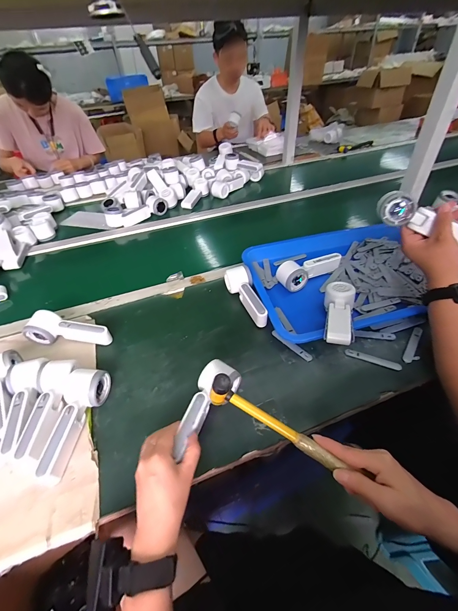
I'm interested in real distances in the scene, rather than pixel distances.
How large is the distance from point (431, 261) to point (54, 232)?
104.7 centimetres

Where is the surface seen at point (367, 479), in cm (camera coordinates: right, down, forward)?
(15.9, 20.0, 31.4)

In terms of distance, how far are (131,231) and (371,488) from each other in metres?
0.95

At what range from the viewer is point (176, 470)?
1.118 ft

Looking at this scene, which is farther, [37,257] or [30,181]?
[30,181]

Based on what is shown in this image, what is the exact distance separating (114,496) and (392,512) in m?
0.35

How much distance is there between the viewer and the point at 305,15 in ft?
3.17

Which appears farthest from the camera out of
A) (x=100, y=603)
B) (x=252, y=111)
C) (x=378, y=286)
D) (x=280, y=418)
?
(x=252, y=111)

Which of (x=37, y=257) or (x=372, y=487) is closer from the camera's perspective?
(x=372, y=487)

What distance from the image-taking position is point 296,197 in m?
1.03

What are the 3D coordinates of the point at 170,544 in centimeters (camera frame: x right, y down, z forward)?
(-6.4, 26.2, 30.0)

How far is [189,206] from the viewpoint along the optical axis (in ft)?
3.33

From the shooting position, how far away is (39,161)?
4.808 feet

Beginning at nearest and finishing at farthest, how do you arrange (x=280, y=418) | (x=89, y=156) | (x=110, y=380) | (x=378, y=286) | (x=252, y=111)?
(x=280, y=418), (x=110, y=380), (x=378, y=286), (x=89, y=156), (x=252, y=111)

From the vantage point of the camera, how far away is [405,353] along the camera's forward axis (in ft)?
1.70

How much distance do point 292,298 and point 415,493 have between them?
415mm

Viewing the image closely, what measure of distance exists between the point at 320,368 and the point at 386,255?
1.329ft

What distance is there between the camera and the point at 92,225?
978mm

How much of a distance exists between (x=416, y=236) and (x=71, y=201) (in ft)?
3.90

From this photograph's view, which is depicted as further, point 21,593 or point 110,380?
point 21,593

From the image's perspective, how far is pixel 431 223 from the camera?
499 millimetres

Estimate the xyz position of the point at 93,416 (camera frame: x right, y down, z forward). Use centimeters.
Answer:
(-22.9, 18.8, 46.1)

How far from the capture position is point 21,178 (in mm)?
1252
